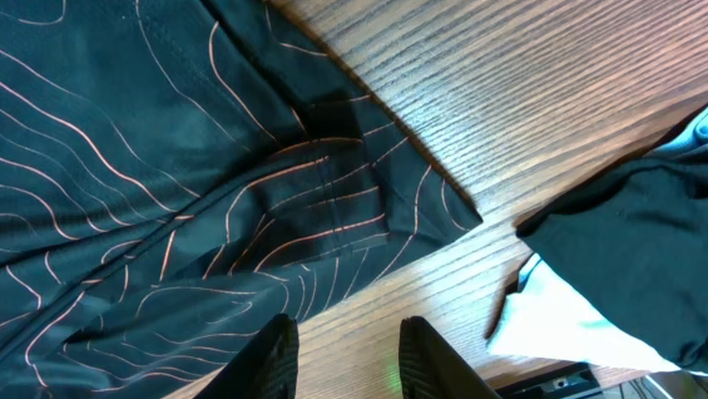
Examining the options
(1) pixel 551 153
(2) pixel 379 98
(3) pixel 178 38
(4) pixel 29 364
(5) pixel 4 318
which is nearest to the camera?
(3) pixel 178 38

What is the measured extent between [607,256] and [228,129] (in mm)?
196

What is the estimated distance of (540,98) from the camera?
161 millimetres

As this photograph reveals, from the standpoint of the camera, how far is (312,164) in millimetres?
158

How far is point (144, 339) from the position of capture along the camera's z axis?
0.228 metres

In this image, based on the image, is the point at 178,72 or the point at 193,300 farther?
the point at 193,300

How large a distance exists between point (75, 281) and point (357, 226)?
143mm

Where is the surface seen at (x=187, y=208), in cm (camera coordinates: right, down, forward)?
(-7.0, 0.4, 16.9)

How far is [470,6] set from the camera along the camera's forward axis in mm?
136

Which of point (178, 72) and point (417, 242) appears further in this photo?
point (417, 242)

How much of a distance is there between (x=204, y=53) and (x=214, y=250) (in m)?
0.089

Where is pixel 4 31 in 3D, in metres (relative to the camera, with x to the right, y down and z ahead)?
(-0.111, -0.053, 0.124)

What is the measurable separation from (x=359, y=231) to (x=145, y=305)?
0.398ft

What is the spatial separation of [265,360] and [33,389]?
0.276m

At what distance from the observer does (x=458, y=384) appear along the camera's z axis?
6.3cm

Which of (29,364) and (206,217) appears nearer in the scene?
(206,217)

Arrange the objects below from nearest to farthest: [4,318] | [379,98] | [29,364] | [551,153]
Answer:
[379,98] → [551,153] → [4,318] → [29,364]

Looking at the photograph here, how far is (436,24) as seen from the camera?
5.46 inches

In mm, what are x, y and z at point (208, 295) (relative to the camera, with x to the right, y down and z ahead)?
(-74, 49, 206)

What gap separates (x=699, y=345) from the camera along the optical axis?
0.258 m

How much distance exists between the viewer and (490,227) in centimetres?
20.5

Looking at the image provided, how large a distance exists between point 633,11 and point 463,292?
0.516 ft

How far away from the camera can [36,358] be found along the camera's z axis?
230mm
